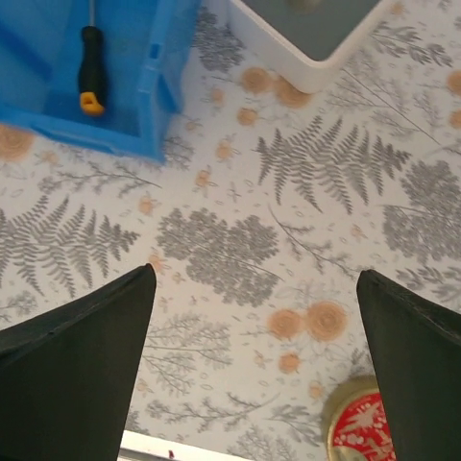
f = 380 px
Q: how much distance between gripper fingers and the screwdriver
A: About 31.0 centimetres
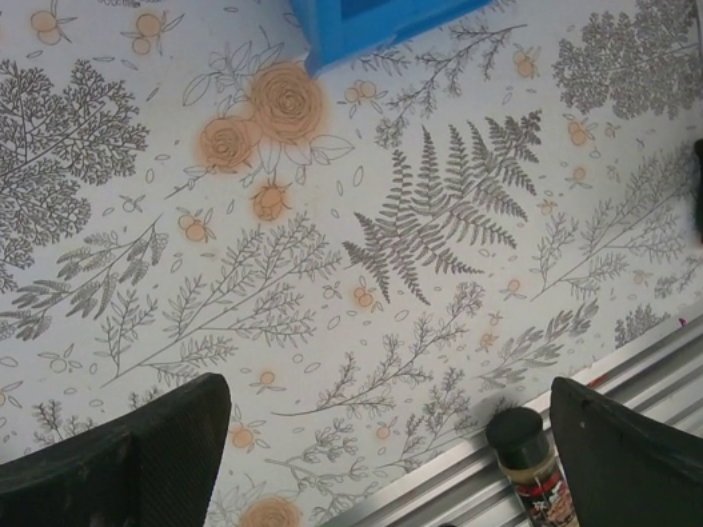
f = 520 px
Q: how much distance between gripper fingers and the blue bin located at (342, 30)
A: About 17.2 centimetres
